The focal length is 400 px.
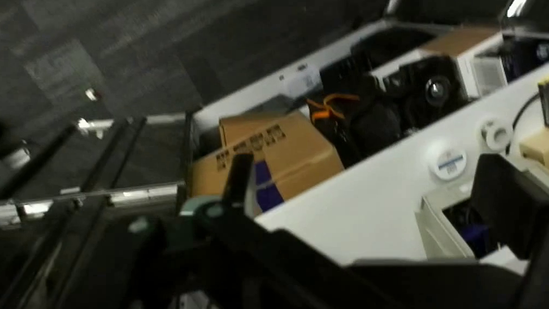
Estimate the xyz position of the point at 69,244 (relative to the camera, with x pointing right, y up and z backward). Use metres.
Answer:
(-0.377, -0.166, -0.762)

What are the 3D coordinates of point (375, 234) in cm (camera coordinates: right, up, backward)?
(20.2, -16.0, -78.7)

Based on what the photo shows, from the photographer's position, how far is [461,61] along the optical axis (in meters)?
0.994

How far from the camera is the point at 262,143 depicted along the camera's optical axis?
106.0 centimetres

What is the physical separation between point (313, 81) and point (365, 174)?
0.867 meters

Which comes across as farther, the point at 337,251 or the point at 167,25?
the point at 167,25

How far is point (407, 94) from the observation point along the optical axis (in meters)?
1.017

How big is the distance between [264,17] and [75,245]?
46.43 inches

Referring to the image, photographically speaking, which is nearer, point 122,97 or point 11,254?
point 11,254

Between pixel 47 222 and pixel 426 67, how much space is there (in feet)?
3.122

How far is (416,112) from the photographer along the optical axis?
1011 millimetres

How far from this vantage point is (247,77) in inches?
66.64

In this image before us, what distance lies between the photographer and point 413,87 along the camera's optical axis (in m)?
1.009

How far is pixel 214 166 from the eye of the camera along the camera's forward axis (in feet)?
3.510

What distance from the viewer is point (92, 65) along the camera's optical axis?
1590mm

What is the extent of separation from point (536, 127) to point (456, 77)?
0.295 meters

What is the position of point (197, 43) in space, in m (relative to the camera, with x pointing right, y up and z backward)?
(-0.307, 0.445, -1.623)

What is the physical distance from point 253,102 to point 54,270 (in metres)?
0.984

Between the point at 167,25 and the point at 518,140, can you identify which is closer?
the point at 518,140

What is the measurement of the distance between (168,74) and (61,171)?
66.2 cm

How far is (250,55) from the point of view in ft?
5.468
